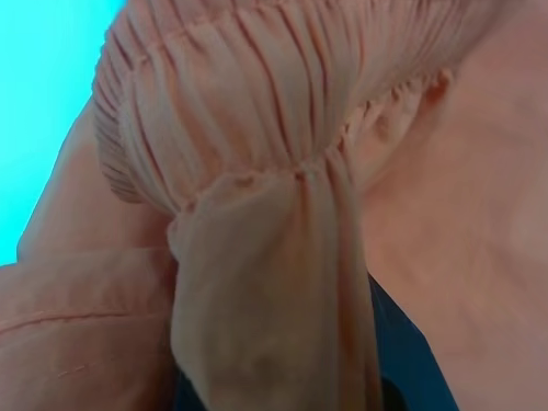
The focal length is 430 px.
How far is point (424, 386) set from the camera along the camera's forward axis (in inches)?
2.56

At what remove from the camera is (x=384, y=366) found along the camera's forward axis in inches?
2.58

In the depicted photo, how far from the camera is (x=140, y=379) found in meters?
0.070

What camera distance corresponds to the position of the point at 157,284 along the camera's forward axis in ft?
0.260
